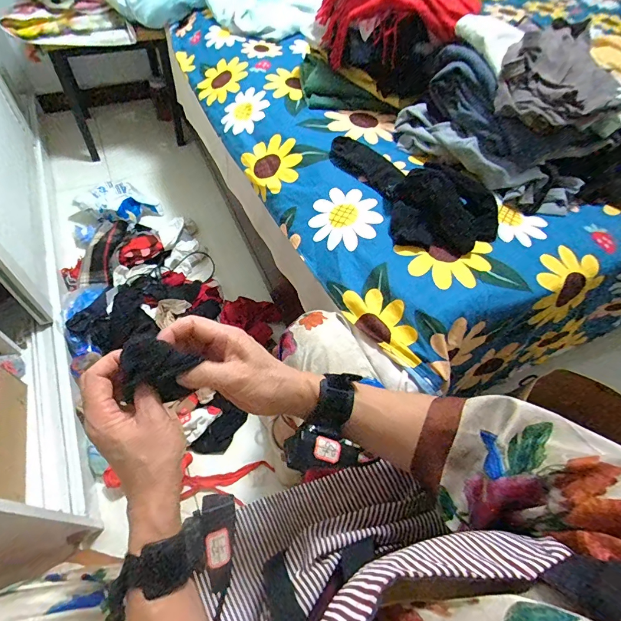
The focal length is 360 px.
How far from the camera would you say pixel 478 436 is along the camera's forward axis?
1.174ft

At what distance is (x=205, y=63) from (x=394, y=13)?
1.804 feet

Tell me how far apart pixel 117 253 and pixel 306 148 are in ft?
2.37

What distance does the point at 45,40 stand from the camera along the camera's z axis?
1.16m

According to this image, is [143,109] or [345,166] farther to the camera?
[143,109]

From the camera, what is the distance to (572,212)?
721 mm

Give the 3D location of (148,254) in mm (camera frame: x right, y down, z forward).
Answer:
(-520, -178, 1132)

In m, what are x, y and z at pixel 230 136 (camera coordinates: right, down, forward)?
(-0.192, -0.415, 0.858)

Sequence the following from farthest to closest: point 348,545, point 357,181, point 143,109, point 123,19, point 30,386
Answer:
point 143,109
point 123,19
point 30,386
point 357,181
point 348,545

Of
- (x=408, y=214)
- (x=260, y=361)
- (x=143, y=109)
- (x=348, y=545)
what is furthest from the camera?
(x=143, y=109)

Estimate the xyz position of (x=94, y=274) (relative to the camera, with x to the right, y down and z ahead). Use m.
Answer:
(-0.668, -0.110, 1.080)

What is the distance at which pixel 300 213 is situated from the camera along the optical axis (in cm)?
69.0

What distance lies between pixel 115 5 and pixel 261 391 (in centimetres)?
153.9

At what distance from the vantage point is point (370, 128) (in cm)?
79.4

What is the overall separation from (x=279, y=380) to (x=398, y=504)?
9.14 inches

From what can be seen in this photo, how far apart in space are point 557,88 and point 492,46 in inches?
5.51

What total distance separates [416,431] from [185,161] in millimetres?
1516

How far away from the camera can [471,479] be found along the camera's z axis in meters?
0.36

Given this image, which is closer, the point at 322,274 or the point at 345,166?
the point at 322,274

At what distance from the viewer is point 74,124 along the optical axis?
4.605 feet

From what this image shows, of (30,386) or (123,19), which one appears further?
(123,19)

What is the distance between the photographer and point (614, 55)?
3.856ft

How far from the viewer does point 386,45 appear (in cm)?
74.6
